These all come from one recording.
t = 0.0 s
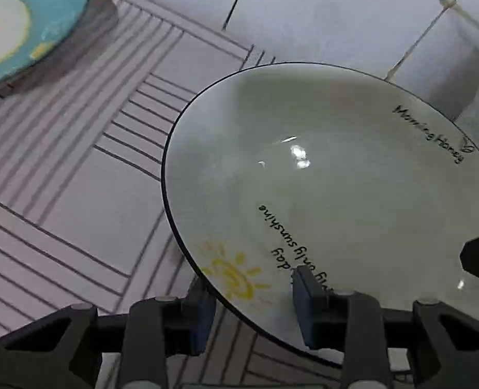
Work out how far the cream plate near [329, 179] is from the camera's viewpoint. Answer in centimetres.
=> 22.0 centimeters
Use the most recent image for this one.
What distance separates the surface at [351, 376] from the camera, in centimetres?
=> 6.4 centimeters
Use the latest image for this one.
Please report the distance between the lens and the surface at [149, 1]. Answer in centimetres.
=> 30.3 centimeters
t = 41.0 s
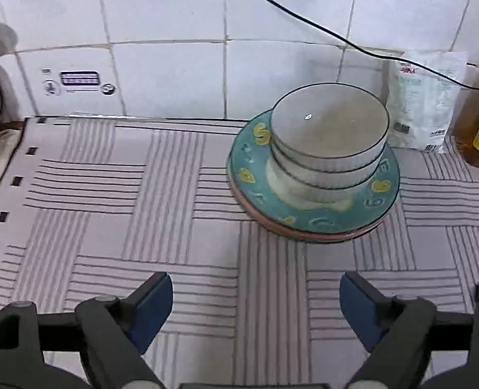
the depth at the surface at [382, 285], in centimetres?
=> 39.0 centimeters
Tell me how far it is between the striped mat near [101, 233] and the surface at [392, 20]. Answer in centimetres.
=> 43.0 centimeters
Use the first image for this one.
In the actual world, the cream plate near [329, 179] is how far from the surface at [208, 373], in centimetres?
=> 13.2 centimeters
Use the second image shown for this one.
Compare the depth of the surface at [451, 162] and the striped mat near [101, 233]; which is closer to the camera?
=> the striped mat near [101, 233]
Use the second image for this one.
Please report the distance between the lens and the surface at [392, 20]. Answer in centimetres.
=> 41.9 centimeters
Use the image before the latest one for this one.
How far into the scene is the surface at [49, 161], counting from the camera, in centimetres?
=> 24.0 centimeters
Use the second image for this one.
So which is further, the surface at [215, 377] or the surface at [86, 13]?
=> the surface at [86, 13]
